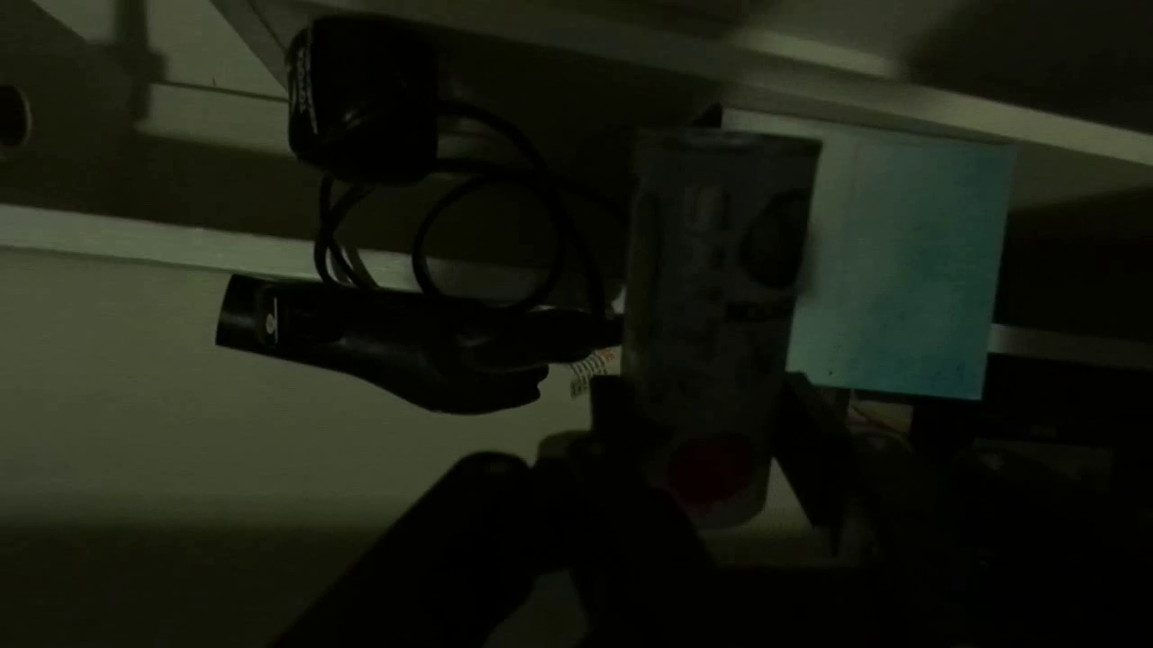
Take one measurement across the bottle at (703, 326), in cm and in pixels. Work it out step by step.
Physical span: about 3.7 cm
Endpoints: (624, 315), (789, 339)
Apparent span = sqrt((789 - 624)^2 + (339 - 315)^2) = 167 px
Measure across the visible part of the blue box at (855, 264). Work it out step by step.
Physical span: about 10.6 cm
Endpoints: (840, 387), (872, 129)
Apparent span = sqrt((872 - 840)^2 + (387 - 129)^2) = 260 px
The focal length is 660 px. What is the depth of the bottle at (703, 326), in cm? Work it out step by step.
Depth = focal length * physical span / apparent span = 660 * 3.7 / 167 = 14.6 cm
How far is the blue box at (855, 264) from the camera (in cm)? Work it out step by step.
Depth = focal length * physical span / apparent span = 660 * 10.6 / 260 = 26.9 cm
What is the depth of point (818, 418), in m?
0.140
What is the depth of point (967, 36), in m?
0.602
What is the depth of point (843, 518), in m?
0.125
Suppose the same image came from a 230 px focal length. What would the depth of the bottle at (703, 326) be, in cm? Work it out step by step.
Depth = focal length * physical span / apparent span = 230 * 3.7 / 167 = 5.1 cm
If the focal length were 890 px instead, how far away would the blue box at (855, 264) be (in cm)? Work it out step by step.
Depth = focal length * physical span / apparent span = 890 * 10.6 / 260 = 36.3 cm
